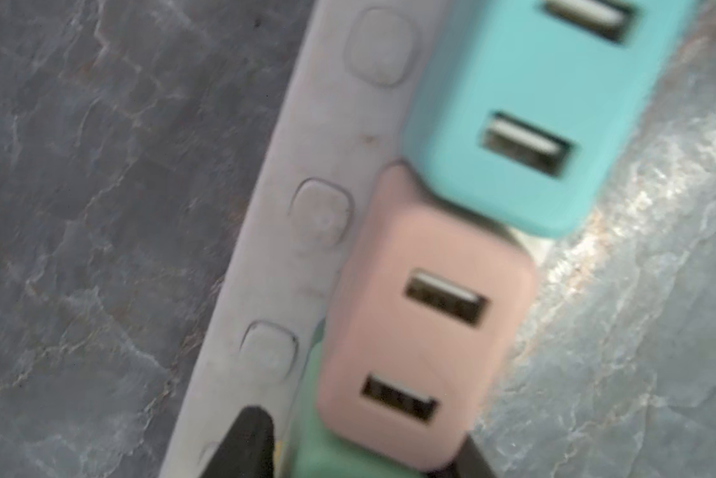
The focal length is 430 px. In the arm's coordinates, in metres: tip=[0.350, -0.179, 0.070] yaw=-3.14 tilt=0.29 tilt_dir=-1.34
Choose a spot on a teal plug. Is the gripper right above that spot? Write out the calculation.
Teal plug: pixel (570, 13)
Going straight down, the gripper lands at: (346, 308)
Gap right in the image ≈ 0.030 m
Gap up in the image ≈ 0.077 m
Image right, in the arm's axes = (cos(yaw), sin(yaw)) = (cos(-3.14), sin(-3.14)) = (-1.000, -0.002)
Image up, in the arm's axes = (-sin(yaw), cos(yaw)) = (0.002, -1.000)
Move = gap right · image right + gap up · image up = 0.030 · (-1.000, -0.002) + 0.077 · (0.002, -1.000) = (-0.030, -0.077) m
Target = tip + move = (0.350, -0.179) + (-0.030, -0.077) = (0.320, -0.256) m
Distance to move = √((-0.030)² + (-0.077)²) = 0.083 m
Lined up (within 0.02 m)? 0.083 ≥ 0.02, so no
